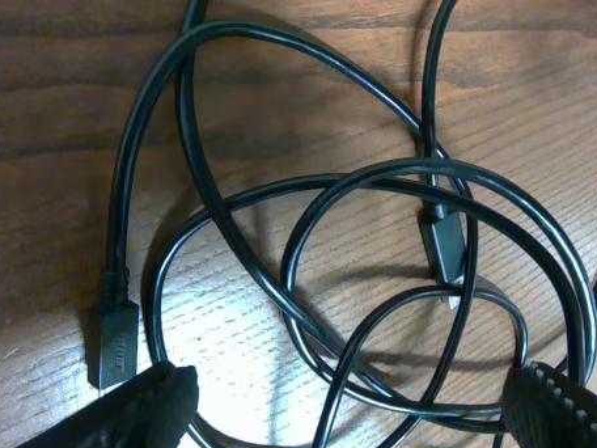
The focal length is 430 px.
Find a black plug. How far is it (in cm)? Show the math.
Position in the image: (113, 320)
Edge pixels: (89, 329), (136, 329)
Size in pixels = 136 - 89 = 47 px
Physical size ~ 1.2 cm
Depth = focal length * physical size / size in pixels = 430 * 1.2 / 47 = 11.0 cm
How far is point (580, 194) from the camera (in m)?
0.216
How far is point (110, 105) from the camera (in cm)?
10.6
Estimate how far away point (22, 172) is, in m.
0.099
